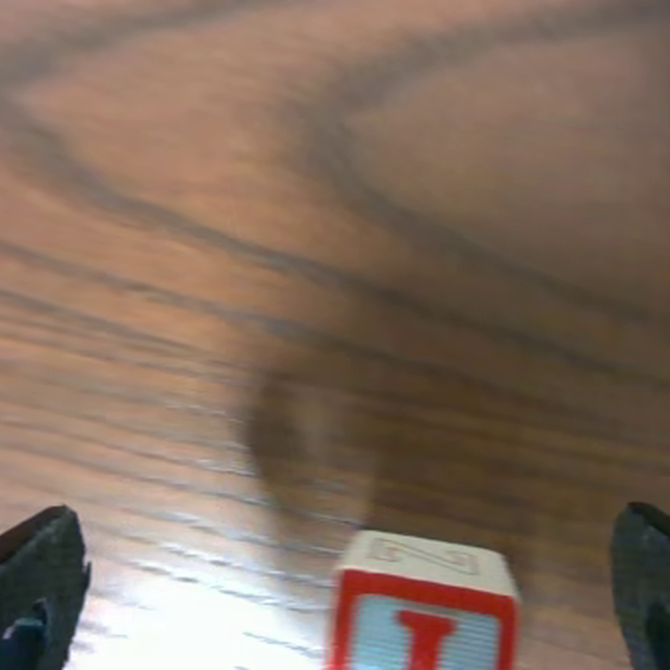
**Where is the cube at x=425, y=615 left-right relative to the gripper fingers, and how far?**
Right by 1.4 cm

